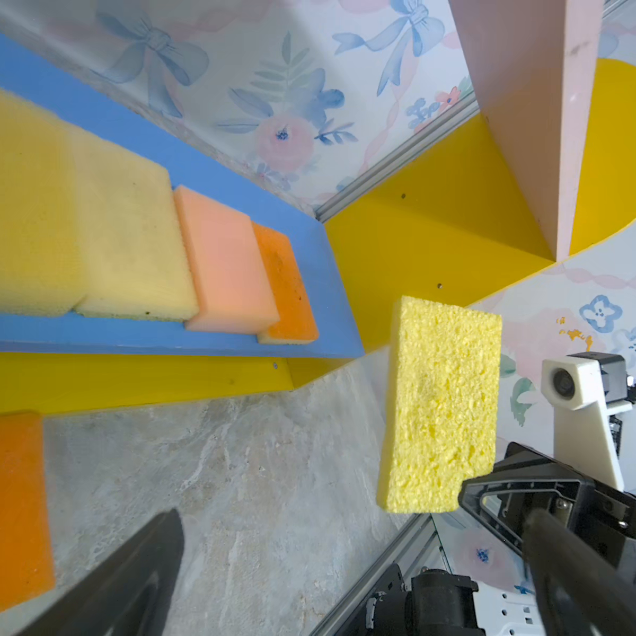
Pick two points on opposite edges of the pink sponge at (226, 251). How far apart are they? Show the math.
True size ≈ 10.1 cm
Opposite edges: (222, 205), (233, 332)
Size in pixels = √((233 - 222)² + (332 - 205)²) = 127 px
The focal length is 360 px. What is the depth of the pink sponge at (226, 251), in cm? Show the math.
Depth = focal length × true size / size in pixels = 360 × 10.1 / 127 = 28.6 cm
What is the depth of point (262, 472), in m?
0.448
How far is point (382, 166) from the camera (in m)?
0.872
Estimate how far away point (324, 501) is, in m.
0.521
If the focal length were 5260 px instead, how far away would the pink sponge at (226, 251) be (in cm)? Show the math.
Depth = focal length × true size / size in pixels = 5260 × 10.1 / 127 = 418.3 cm
